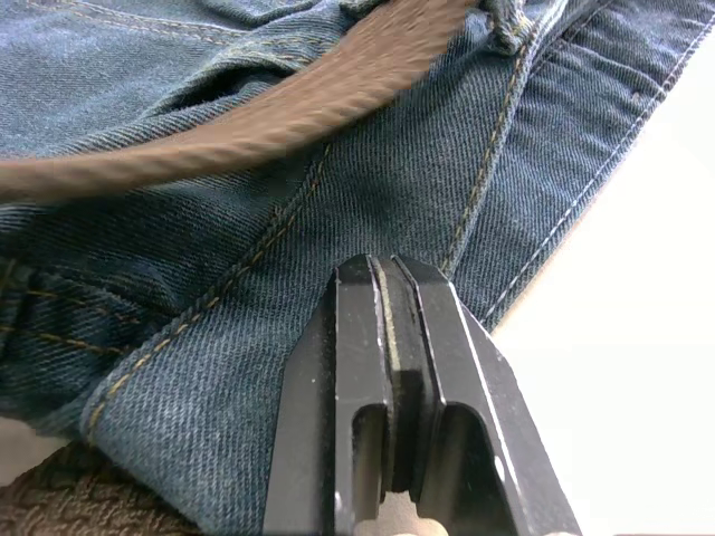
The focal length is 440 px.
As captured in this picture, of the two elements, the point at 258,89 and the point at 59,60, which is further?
the point at 59,60

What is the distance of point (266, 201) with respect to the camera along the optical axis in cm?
10.1

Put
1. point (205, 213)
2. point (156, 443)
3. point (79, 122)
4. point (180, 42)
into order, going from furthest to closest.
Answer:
point (180, 42) > point (79, 122) > point (205, 213) > point (156, 443)

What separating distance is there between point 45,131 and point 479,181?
0.11 meters

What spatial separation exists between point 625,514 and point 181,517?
81 mm

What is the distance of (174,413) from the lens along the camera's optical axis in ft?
0.23

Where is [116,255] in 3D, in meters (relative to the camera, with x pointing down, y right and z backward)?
(-0.002, -0.044, -0.080)

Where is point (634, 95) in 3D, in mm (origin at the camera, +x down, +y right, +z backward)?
(-52, 85, -130)

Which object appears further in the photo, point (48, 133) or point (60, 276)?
point (48, 133)

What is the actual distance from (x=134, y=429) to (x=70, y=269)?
3.0 cm

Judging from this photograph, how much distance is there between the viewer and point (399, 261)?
0.08 meters

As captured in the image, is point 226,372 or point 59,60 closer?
point 226,372

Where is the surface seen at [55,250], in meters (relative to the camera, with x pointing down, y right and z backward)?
(-0.003, -0.051, -0.074)

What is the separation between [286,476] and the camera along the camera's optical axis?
0.05 m

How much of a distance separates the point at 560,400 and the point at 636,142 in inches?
3.25

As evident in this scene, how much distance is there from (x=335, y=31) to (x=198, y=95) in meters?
0.04

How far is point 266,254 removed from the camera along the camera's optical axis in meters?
0.10

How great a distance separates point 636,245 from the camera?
0.360ft

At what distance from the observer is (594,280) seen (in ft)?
0.35

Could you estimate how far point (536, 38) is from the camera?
0.12 m

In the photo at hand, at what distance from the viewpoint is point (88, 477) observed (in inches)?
2.95

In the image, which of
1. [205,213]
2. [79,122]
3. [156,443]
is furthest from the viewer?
[79,122]

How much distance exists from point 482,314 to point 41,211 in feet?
0.28
